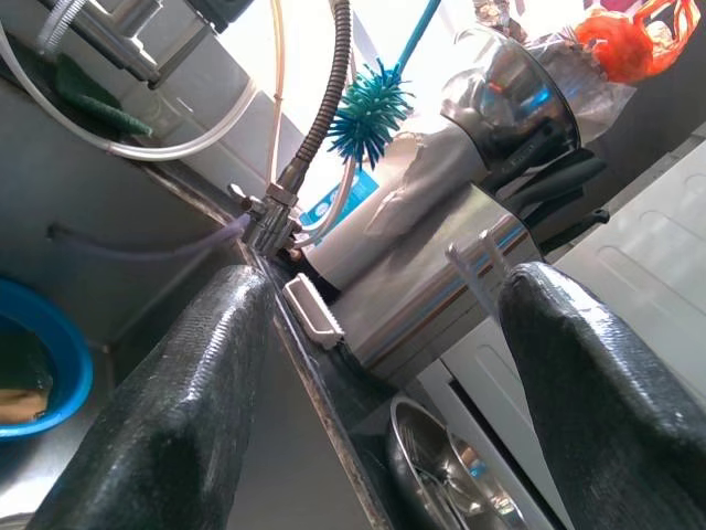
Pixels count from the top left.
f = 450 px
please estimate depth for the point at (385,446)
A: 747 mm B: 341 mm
B
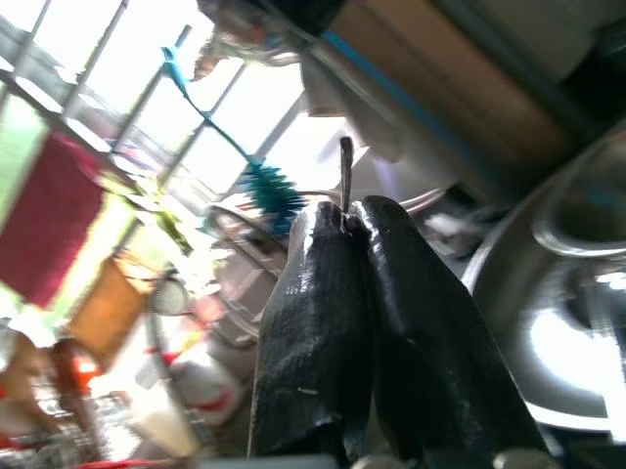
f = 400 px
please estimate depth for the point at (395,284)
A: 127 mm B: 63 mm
B
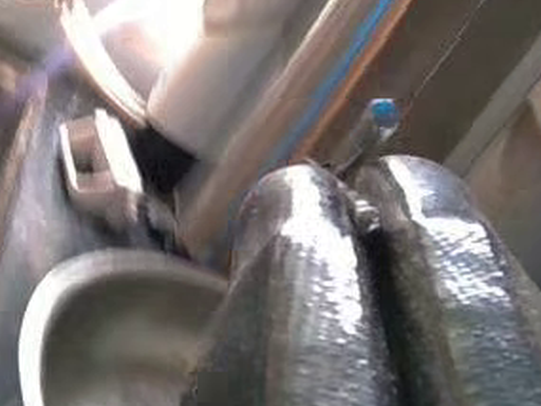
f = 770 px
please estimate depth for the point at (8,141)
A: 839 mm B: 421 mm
B
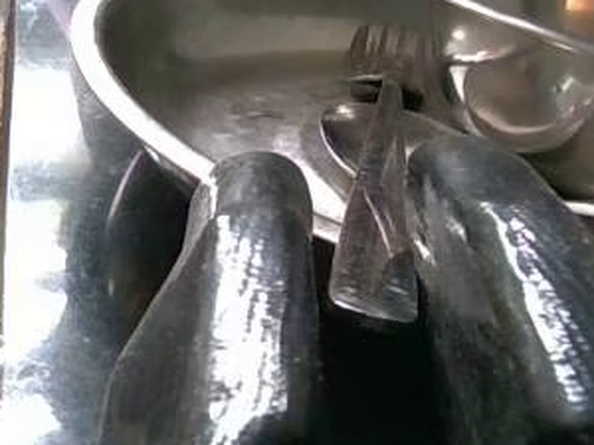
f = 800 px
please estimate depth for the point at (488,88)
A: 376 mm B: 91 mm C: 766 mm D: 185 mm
D
